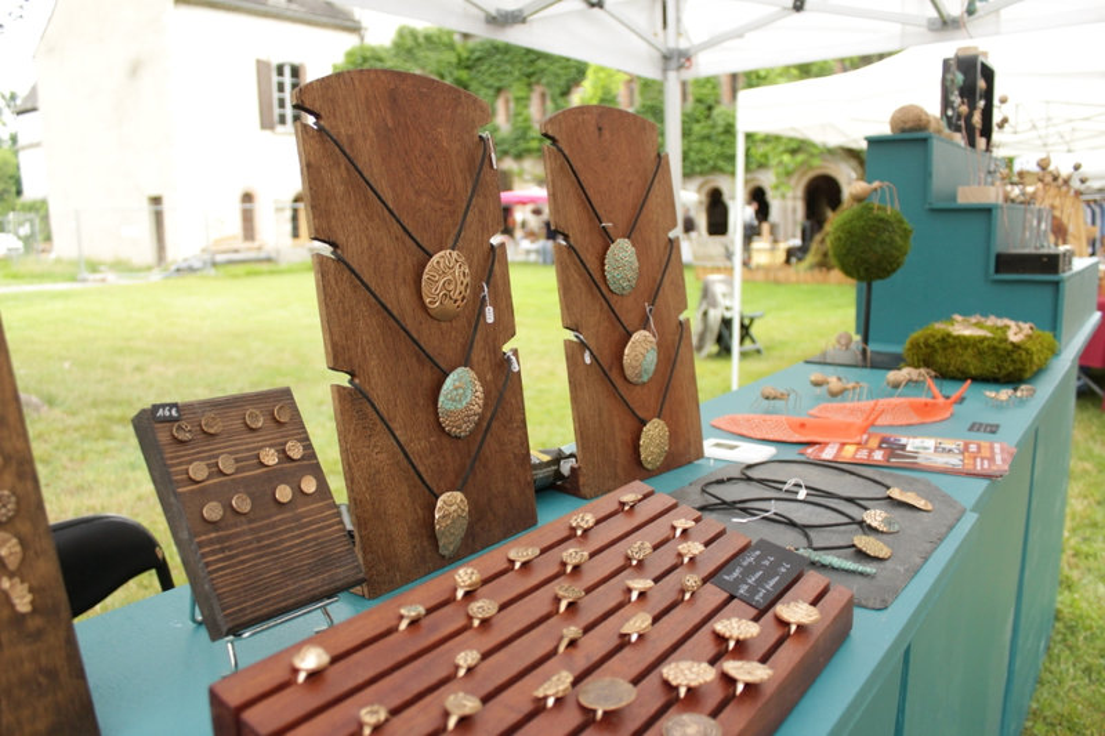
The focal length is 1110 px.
Input: How far off is the wooden frame stand at (247,507) from whoever took this picture? (in cm) Digits only.
Output: 89.1
Input: For this image, determine the depth of the moss covered piece at (979,352). (in cm) Digits only.
Output: 190.5
Input: The orange plastic object at (895,408) is how far from the camera? (in cm) Digits only.
Output: 169.9
Input: I want to know how far the price label card at (760,573) is from the moss covered piece at (979,352). (in cm) Digits only.
Output: 113.7
Input: Work out how far the price label card at (760,573) is from the camera's viewpoint. (in cm) Digits only.
Output: 93.5
Input: How far away from the viewer does point (347,218) sit? (in cm) Digits only.
Output: 97.0
